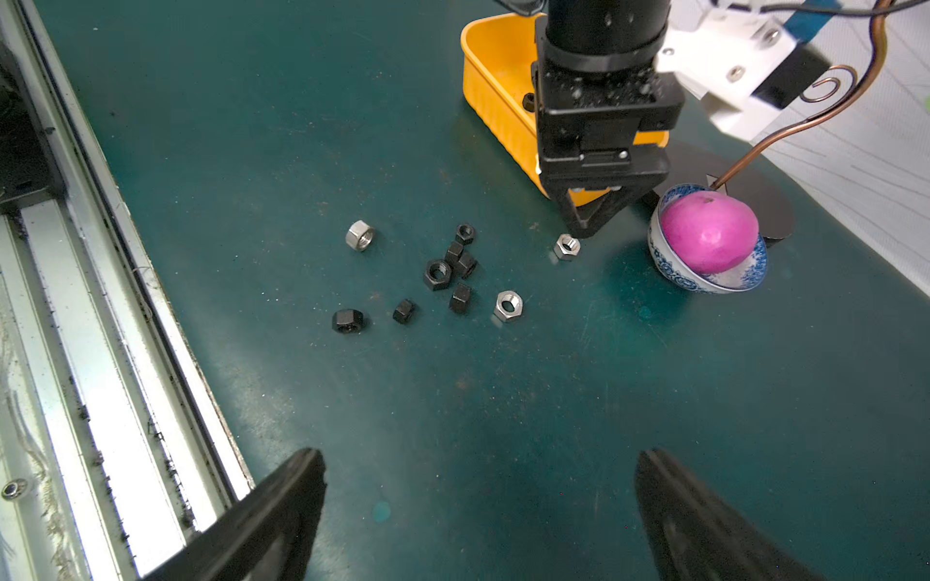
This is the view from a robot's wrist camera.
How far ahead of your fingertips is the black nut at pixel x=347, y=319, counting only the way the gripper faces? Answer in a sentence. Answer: Counting only the direction the gripper points, the black nut at pixel x=347, y=319 is ahead of the jaw tips by 15.8 cm.
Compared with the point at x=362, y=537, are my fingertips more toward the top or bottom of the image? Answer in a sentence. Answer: The fingertips are closer to the top edge than the point at x=362, y=537.
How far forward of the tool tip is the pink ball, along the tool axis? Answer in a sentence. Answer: Ignoring sideways offset, the pink ball is ahead of the fingertips along the gripper's axis by 23.1 cm.
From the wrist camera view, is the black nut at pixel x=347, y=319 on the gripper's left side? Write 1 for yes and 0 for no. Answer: 1
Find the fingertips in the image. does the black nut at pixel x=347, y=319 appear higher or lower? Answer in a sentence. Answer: The black nut at pixel x=347, y=319 is higher in the image.
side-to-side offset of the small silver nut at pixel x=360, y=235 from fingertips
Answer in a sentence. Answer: The left-right offset of the small silver nut at pixel x=360, y=235 with respect to the end effector is 10.4 cm left.
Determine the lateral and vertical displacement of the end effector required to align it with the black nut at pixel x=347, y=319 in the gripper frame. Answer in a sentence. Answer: Aligning the claw with the black nut at pixel x=347, y=319 in gripper coordinates takes 10.3 cm left and 5.2 cm down.
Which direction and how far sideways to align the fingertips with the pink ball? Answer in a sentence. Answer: The TCP must translate sideways to align with the pink ball, by 21.4 cm right.
